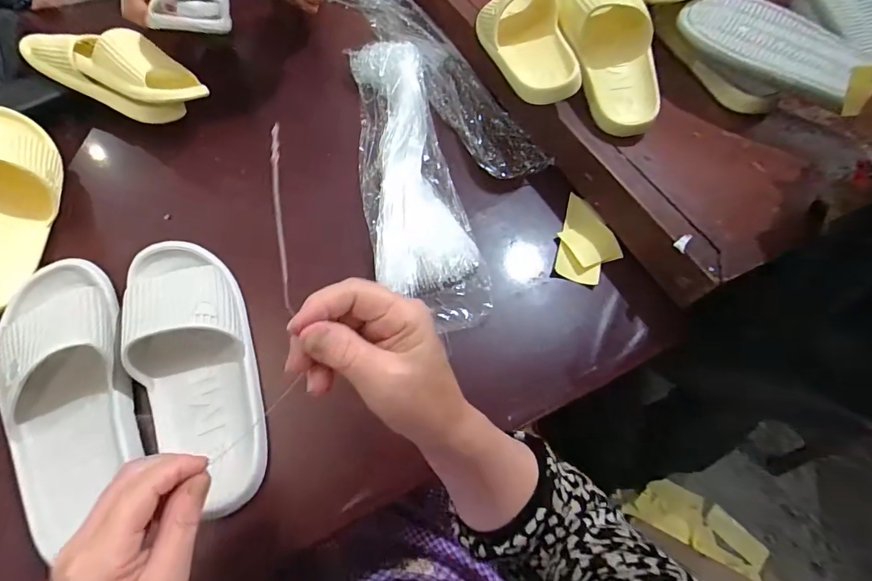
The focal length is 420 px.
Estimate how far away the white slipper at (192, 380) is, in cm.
42.3
